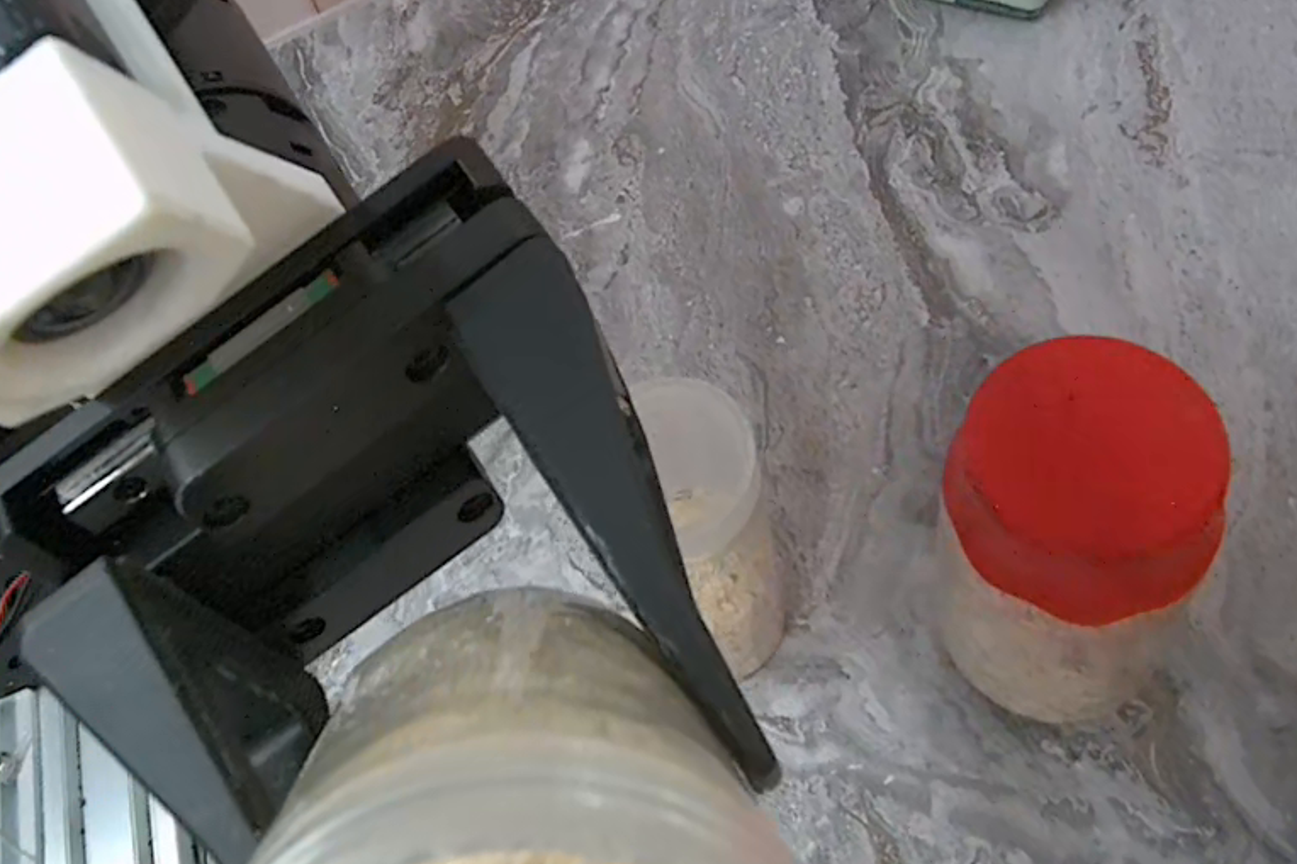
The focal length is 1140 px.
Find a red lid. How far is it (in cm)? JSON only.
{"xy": [1083, 467], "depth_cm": 29.9}
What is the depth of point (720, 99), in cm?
57.5
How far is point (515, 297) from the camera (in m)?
0.172
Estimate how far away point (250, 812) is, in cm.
16.1
